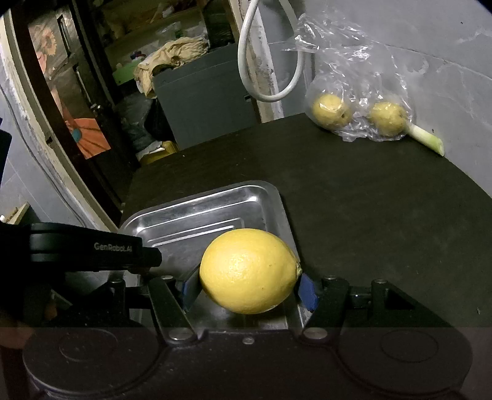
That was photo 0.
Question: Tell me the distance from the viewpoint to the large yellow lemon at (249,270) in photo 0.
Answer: about 112 mm

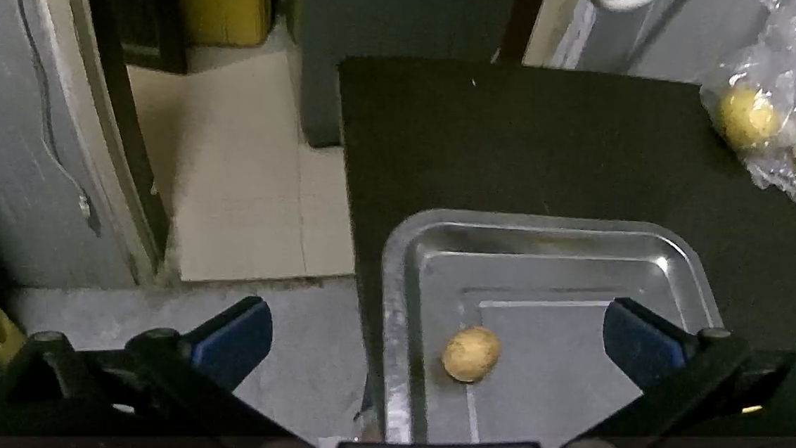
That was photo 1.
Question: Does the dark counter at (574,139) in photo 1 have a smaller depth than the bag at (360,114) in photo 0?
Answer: nope

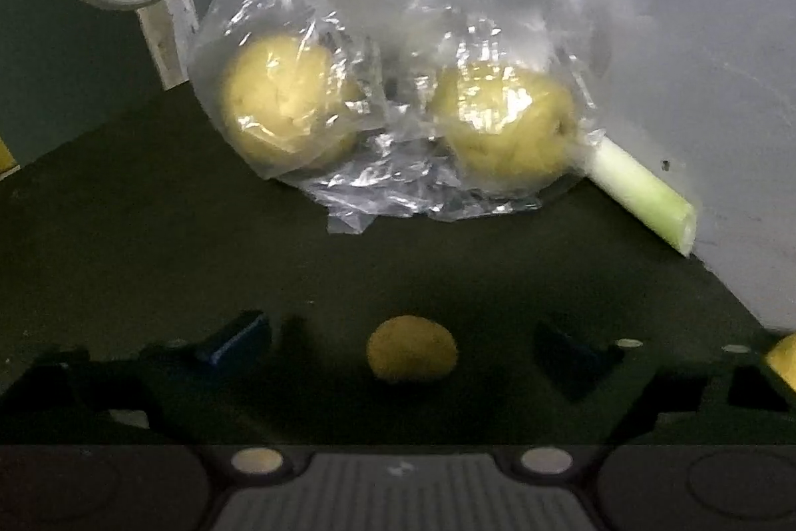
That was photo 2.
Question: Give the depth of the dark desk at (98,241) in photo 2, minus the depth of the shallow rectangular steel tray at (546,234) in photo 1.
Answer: -111 mm

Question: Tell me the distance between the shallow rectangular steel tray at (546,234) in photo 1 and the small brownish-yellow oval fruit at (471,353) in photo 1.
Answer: about 101 mm

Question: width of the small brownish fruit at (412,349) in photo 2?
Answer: about 30 mm

